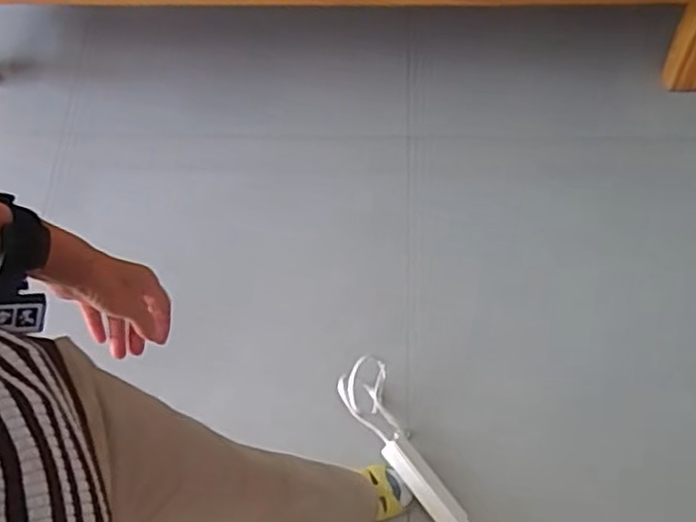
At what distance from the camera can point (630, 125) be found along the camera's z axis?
5.093 feet

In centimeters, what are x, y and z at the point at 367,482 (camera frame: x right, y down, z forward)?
(3.1, 35.1, 111.0)

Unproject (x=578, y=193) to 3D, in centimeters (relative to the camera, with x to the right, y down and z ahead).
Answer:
(48.0, -13.8, 151.0)

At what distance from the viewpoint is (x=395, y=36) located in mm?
1619

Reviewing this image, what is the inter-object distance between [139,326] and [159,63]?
1163 mm

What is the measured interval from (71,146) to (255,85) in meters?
0.453

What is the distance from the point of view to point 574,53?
1.575 meters

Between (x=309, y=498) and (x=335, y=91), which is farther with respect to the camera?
(x=335, y=91)

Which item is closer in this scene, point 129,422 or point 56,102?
point 129,422

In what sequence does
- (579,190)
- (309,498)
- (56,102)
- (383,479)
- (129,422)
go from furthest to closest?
(56,102), (579,190), (383,479), (309,498), (129,422)

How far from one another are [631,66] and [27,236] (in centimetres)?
139.9

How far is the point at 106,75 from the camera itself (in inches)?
64.26

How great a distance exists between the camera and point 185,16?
1608 mm

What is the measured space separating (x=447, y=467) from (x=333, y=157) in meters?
0.682

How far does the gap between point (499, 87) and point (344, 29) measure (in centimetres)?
36.8

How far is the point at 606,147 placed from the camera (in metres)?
1.542

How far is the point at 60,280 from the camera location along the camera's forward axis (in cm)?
52.6

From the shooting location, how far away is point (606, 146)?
5.059 feet

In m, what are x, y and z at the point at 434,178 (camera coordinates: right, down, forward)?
(0.181, -0.172, 1.519)

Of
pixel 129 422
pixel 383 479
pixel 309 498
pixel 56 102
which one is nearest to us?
pixel 129 422

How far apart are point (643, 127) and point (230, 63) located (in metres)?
0.905

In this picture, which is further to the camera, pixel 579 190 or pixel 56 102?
pixel 56 102

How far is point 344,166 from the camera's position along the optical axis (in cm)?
152.9
